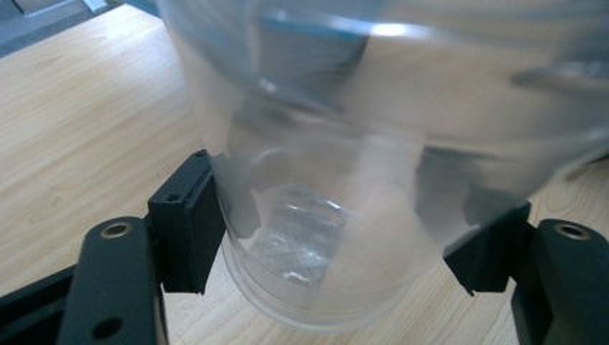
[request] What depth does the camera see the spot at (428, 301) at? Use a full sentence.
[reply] The spot at (428, 301) is at a depth of 23 centimetres.
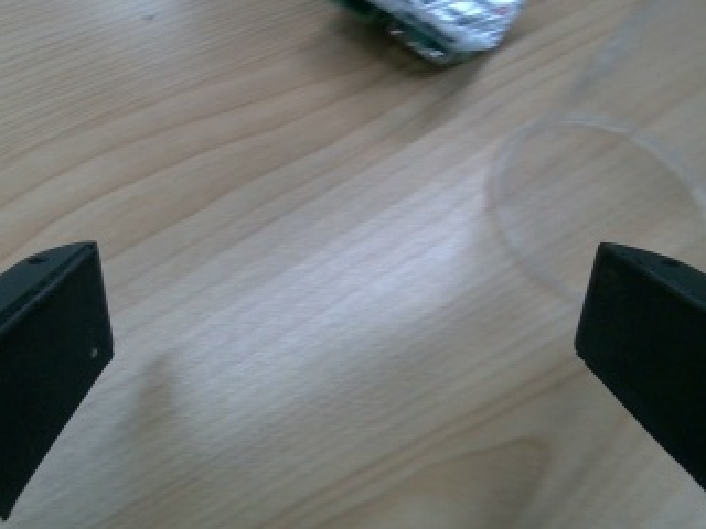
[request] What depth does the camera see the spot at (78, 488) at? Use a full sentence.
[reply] The spot at (78, 488) is at a depth of 10 centimetres.
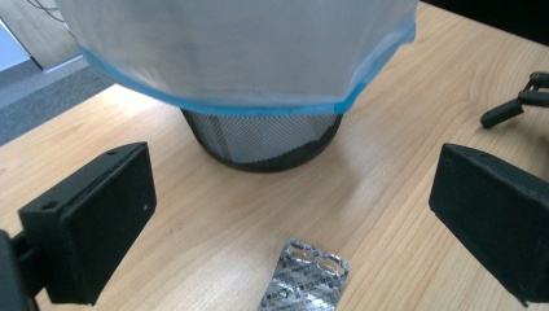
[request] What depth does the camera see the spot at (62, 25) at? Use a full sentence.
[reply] The spot at (62, 25) is at a depth of 159 centimetres.
